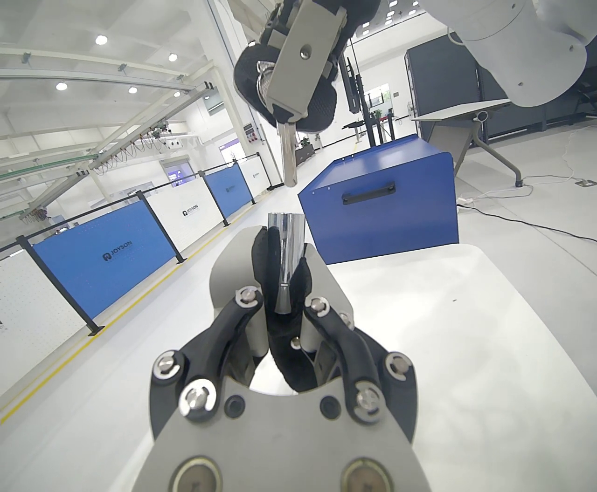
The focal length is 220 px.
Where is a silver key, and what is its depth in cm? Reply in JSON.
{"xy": [287, 153], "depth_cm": 12.6}
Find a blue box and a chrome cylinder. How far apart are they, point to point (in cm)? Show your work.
Blue box: pixel (378, 205), depth: about 62.1 cm
Chrome cylinder: pixel (285, 251), depth: about 10.9 cm
Gap across the image: about 28.9 cm
Depth gap = 62.1 - 10.9 = 51.2 cm
Distance = sqrt(gap across the image^2 + depth gap^2) = sqrt(28.9^2 + 51.2^2) = 58.8 cm
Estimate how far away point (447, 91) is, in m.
3.01
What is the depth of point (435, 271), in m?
0.48
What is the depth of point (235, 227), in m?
4.21
